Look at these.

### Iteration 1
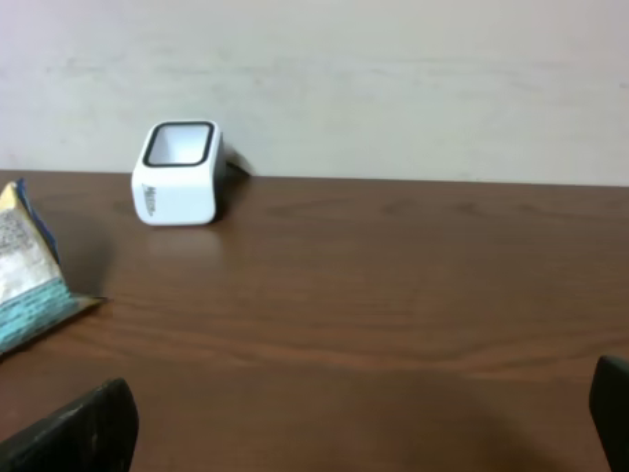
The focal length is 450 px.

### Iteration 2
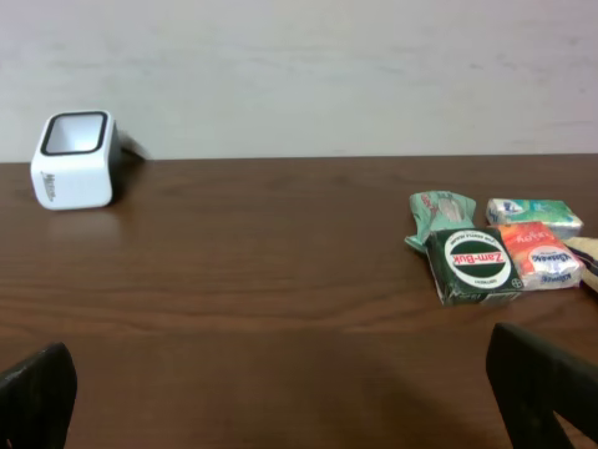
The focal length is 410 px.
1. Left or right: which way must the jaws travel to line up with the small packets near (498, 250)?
right
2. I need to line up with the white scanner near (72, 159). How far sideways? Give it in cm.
left 22.9
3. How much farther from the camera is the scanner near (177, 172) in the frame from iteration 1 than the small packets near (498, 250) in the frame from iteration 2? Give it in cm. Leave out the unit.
12.4
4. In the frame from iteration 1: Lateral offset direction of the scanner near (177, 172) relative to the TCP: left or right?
left
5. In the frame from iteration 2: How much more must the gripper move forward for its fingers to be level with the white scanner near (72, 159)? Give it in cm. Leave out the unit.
37.6
